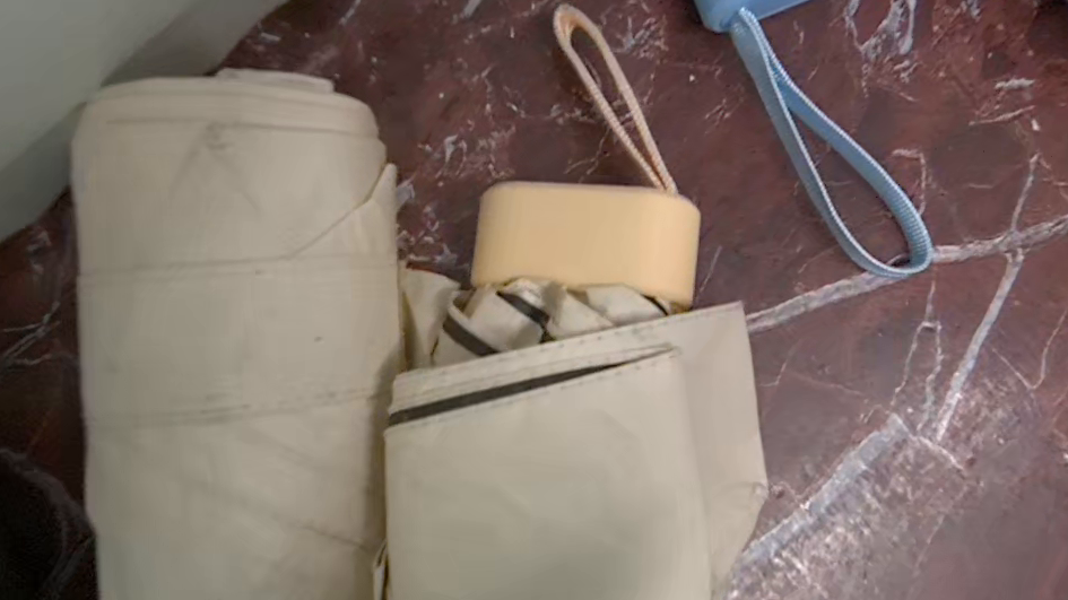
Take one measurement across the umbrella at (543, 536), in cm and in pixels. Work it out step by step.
Physical span ≈ 7.8 cm
Endpoints: (389, 525), (739, 551)
Apparent span = sqrt((739 - 389)^2 + (551 - 525)^2) = 351 px
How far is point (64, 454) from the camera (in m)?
0.202
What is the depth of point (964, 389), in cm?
19.9
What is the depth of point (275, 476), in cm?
16.2
